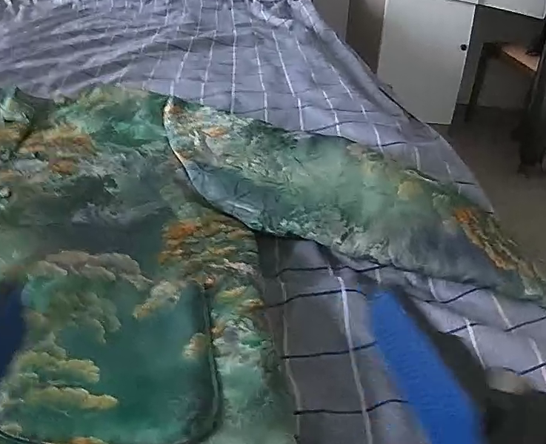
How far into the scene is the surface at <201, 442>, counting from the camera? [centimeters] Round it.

About 23 centimeters

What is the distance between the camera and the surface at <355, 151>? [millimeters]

About 499 millimeters

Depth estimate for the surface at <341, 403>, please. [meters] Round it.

About 0.30 meters

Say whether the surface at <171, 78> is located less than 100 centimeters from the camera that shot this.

Yes

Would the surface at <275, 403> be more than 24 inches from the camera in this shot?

No

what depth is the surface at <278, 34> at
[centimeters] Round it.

About 106 centimeters

